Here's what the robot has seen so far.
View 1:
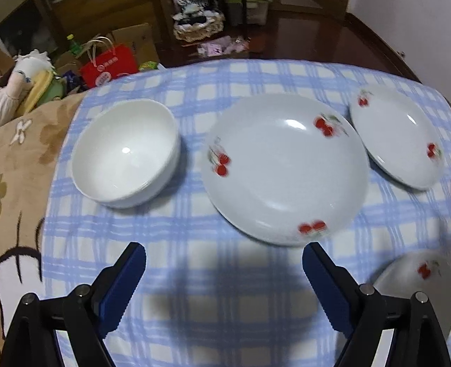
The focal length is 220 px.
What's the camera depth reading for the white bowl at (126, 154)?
about 26.8 cm
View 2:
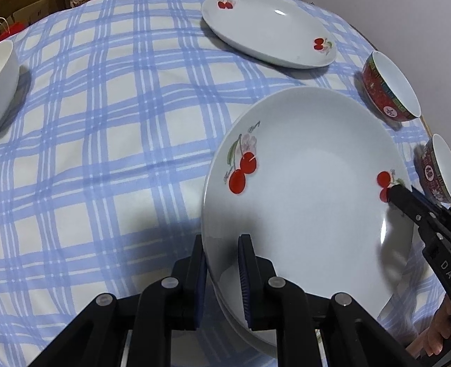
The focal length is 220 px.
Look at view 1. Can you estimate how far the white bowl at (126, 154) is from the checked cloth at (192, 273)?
about 17.7 cm
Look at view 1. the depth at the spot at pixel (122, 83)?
about 34.1 cm
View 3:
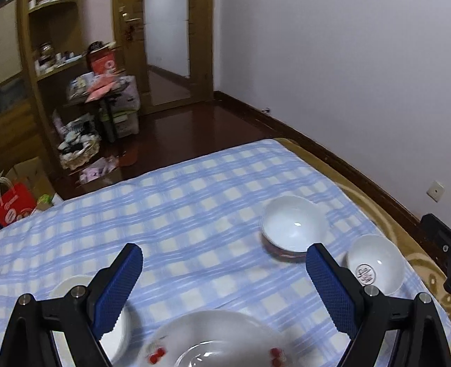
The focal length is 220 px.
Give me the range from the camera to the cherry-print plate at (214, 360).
about 20.4 cm
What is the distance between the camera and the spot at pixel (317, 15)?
about 90.1 cm
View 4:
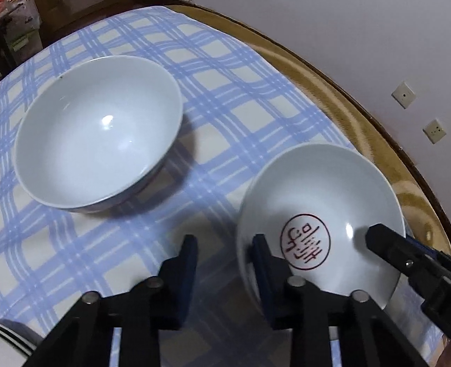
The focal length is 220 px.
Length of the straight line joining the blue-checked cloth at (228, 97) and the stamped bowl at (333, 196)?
about 12.3 cm
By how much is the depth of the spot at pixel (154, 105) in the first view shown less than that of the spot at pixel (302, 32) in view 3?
81.5 cm
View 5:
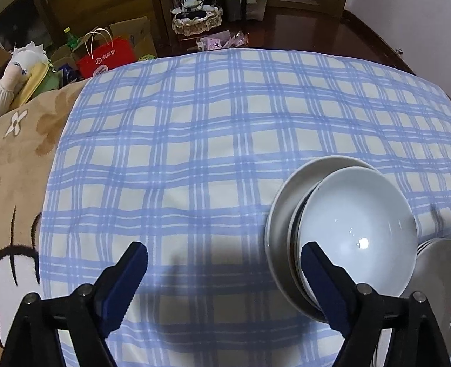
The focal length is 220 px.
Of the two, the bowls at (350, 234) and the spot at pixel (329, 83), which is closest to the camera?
the bowls at (350, 234)
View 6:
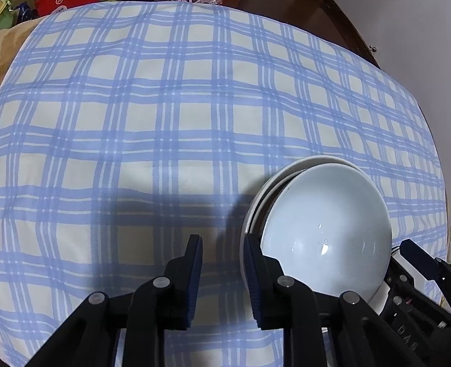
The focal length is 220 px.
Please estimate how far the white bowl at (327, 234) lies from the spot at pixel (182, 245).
about 11.5 cm
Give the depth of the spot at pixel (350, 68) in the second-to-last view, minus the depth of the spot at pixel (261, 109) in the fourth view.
10.5 cm
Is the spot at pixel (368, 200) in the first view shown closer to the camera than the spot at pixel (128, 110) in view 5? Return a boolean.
true
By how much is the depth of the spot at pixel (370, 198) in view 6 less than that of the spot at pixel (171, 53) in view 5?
87.6 cm
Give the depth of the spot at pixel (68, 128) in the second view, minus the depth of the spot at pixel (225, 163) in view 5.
-8.4 cm
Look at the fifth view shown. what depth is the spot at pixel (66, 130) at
about 25.8 cm
